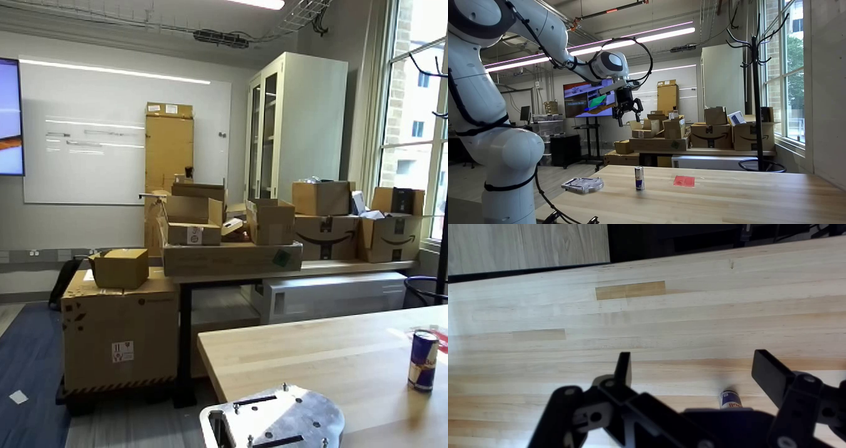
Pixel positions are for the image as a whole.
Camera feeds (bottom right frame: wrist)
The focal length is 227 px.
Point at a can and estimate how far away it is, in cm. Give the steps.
Pixel: (729, 398)
Endpoints: (719, 398), (739, 397)
Span in the image = sqrt((739 - 719)**2 + (398 - 397)**2) = 20 px
True span ~ 4.8 cm
Depth = focal length * true span / span in the image = 227 * 4.8 / 20 = 54.5 cm
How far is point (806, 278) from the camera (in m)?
0.50
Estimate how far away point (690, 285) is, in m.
0.56
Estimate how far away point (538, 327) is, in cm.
67.4
